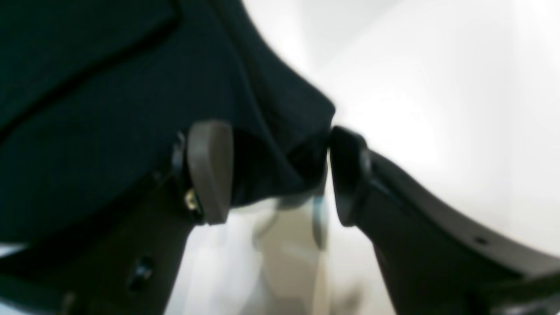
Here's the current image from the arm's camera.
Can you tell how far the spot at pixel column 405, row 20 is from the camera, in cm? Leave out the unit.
13.6
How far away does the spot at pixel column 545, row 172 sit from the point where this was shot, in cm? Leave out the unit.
13.6
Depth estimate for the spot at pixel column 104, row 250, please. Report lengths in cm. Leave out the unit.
5.2
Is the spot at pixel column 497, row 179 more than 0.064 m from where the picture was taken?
Yes
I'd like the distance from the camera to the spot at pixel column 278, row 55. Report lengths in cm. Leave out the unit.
12.6
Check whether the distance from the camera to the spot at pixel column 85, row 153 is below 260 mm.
Yes
